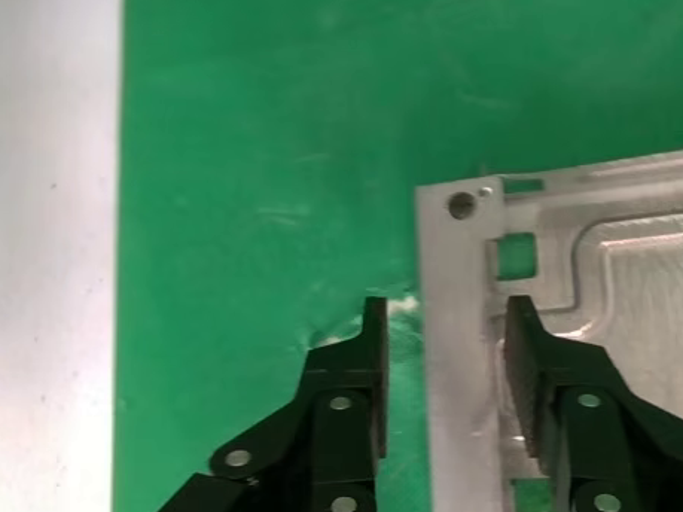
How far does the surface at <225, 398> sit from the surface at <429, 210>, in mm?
89 millimetres
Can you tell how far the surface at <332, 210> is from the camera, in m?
0.209 metres
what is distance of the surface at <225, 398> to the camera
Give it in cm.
20.5 centimetres
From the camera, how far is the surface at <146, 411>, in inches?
8.4 inches
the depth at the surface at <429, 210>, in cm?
17.4 centimetres
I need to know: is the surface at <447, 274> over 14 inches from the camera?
no
